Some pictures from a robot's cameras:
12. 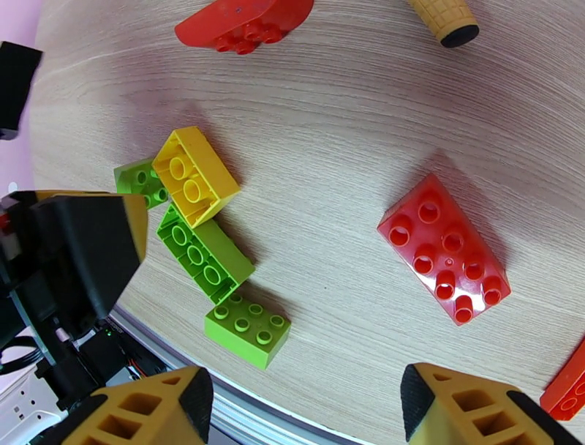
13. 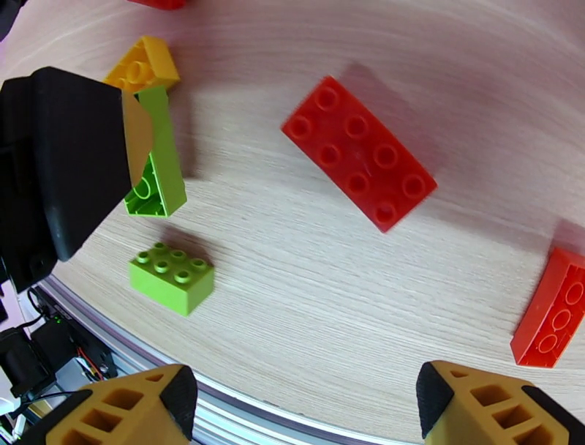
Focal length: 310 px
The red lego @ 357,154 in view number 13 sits 11.8 cm from the camera.
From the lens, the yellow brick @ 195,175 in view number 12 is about 16.1 cm away.
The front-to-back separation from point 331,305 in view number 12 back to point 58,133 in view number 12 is 8.4 cm.
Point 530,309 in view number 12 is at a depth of 12.4 cm.
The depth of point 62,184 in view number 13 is 6.6 cm.
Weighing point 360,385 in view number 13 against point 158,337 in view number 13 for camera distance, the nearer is point 360,385 in view number 13.
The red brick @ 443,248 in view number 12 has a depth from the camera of 11.2 cm.
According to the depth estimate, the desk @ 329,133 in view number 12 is 13.9 cm from the camera.
